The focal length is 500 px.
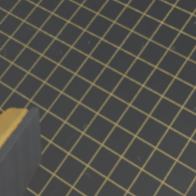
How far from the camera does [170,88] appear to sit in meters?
0.366

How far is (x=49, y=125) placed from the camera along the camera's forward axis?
383 mm

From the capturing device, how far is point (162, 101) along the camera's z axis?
1.193 ft

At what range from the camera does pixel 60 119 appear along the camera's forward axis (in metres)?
0.382

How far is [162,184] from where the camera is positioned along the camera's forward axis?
0.340 m

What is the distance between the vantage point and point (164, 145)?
1.148 feet

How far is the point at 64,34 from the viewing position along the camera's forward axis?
0.413 m

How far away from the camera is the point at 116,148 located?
0.360m
